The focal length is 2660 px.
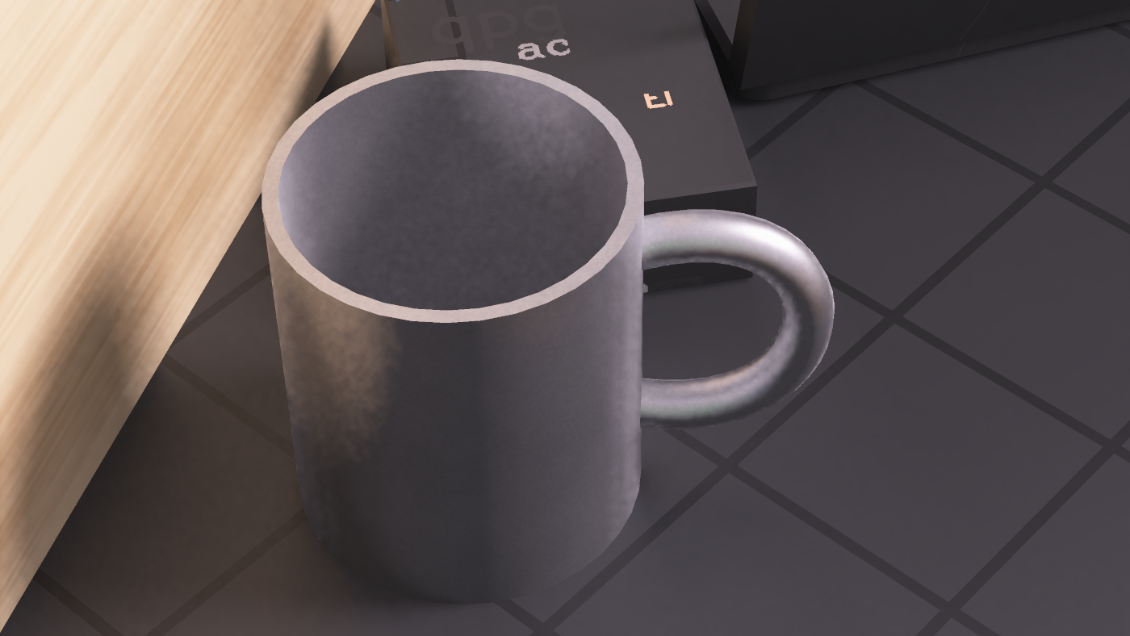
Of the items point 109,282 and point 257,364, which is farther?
point 257,364

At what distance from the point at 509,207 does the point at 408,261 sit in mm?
25

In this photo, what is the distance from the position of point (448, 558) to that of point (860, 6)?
0.557 feet

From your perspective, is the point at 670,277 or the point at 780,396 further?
the point at 670,277

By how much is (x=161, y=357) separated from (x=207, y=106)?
0.054m

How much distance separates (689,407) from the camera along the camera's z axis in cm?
52.3

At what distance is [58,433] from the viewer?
1.708ft

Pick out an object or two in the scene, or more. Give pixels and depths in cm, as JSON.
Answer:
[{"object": "mug", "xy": [506, 392], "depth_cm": 47.6}]

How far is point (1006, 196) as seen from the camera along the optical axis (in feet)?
1.953

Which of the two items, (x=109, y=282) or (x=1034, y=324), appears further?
(x=1034, y=324)

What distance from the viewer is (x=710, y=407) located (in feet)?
1.714

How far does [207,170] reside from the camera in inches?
22.25

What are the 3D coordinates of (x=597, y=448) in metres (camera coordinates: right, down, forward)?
(0.006, 0.025, 0.502)

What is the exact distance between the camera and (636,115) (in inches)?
22.54

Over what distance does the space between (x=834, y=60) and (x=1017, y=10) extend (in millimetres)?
45

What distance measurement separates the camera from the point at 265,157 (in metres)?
0.597

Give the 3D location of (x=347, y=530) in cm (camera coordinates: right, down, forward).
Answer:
(-4.2, 4.1, 51.5)

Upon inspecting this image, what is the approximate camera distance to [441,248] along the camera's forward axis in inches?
21.29
